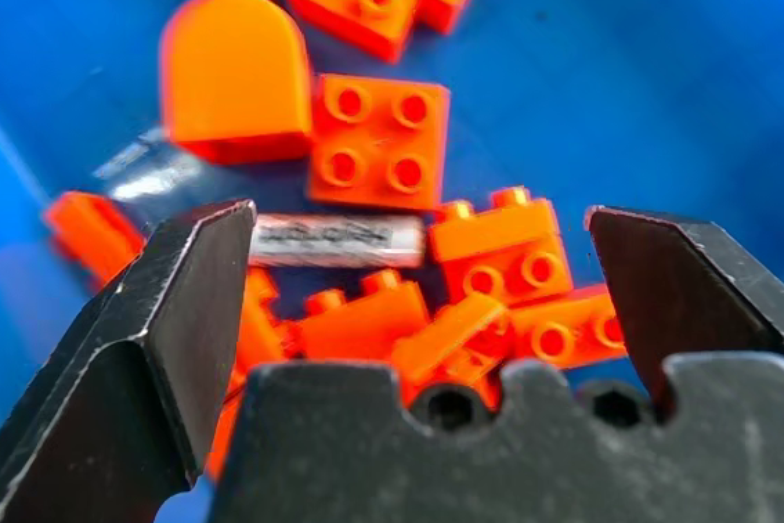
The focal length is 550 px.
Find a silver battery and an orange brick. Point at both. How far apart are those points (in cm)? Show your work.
Silver battery: at (353, 242), depth: about 13.6 cm
Orange brick: at (380, 129), depth: about 13.5 cm
Offset across the image: about 2.9 cm
Depth offset = 13.6 - 13.5 = 0.1 cm
Distance = sqrt(offset across the image^2 + depth offset^2) = sqrt(2.9^2 + 0.1^2) = 2.9 cm
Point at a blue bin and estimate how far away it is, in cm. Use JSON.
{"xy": [638, 57], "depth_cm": 15.5}
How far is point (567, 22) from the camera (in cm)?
15.6
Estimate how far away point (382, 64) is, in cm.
15.5
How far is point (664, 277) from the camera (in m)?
0.079
